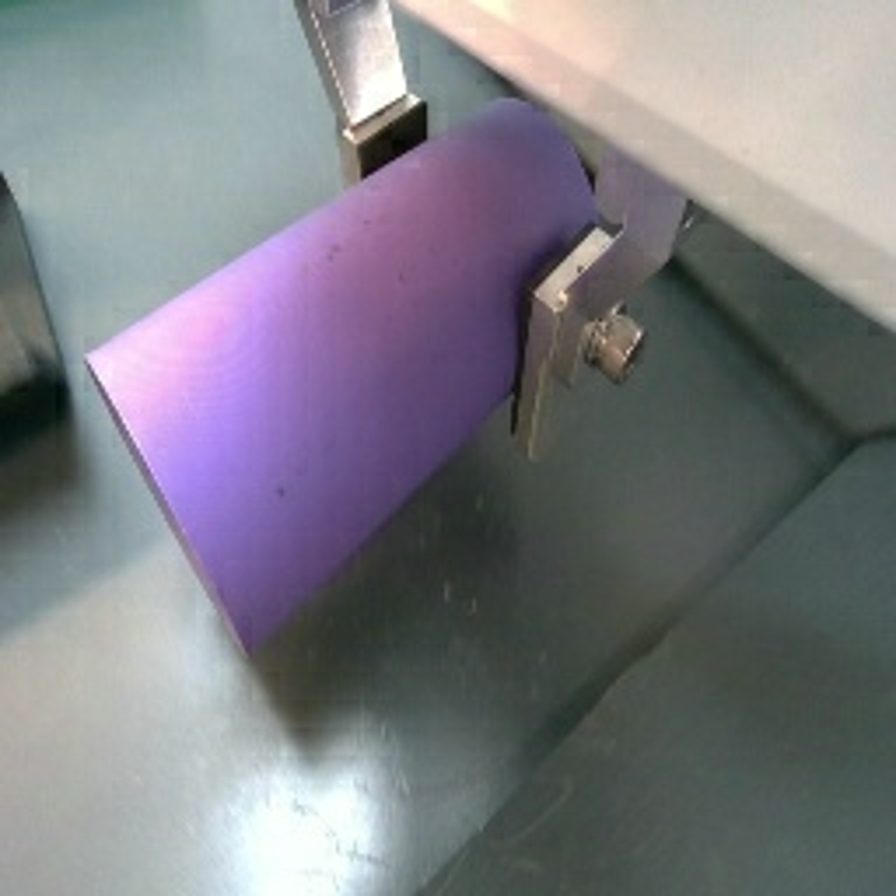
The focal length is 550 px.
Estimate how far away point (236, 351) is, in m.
0.097
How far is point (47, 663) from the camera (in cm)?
13.3
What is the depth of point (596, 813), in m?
0.108
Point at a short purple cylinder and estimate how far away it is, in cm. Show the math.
Position in the image: (288, 404)
Edges: (162, 506), (544, 264)
Apparent size = √((544 − 162)² + (506 − 264)²) = 452 px
Actual size ≈ 8.7 cm
Distance = focal length × actual size ÷ apparent size = 550 × 8.7 ÷ 452 = 10.6 cm
